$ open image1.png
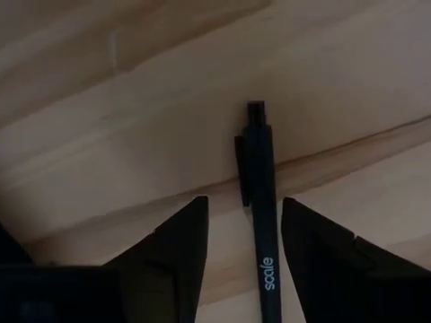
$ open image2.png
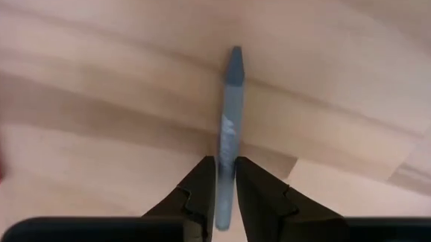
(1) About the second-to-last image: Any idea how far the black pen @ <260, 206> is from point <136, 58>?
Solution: 7.2 cm
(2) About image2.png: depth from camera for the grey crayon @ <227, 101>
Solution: 9.8 cm
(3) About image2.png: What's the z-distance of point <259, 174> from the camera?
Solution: 8.6 cm
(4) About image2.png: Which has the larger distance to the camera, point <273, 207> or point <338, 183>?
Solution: point <338, 183>
